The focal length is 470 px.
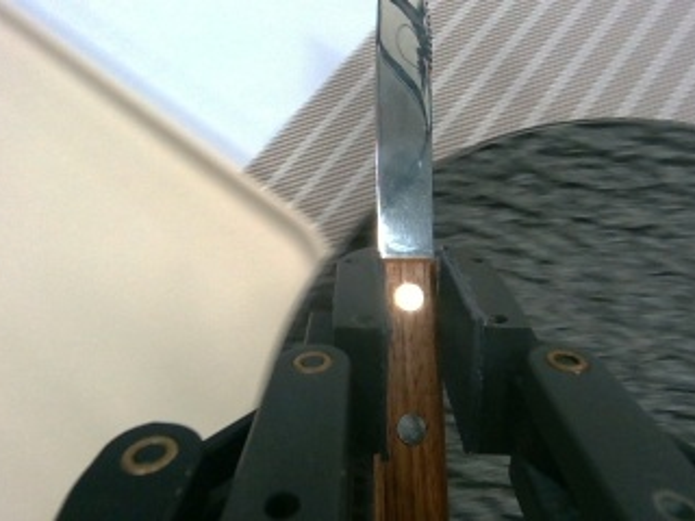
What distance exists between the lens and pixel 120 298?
0.560ft

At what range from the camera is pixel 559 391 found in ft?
0.20

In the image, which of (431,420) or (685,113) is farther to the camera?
(685,113)

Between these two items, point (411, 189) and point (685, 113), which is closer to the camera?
point (411, 189)

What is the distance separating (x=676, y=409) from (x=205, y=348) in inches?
5.69

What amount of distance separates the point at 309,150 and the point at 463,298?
11.6 cm

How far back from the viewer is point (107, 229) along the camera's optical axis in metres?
0.18

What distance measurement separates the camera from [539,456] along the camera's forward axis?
0.07 m

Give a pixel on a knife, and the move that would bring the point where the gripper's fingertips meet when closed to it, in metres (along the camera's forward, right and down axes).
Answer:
(407,196), offset (-0.008, 0.000, -0.021)

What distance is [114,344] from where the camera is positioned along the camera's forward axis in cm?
16.5

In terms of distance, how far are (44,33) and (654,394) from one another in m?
0.28

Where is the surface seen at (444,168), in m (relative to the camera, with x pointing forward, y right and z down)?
(0.148, 0.031, -0.029)

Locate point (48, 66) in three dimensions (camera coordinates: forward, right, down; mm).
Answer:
(210, -130, -85)

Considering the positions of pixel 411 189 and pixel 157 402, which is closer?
pixel 411 189

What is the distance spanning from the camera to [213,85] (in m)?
0.20

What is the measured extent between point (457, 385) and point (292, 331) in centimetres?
5.4

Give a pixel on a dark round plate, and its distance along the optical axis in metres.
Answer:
[667,261], 0.138 metres

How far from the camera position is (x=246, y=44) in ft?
0.67

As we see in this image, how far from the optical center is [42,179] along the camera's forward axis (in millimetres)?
192
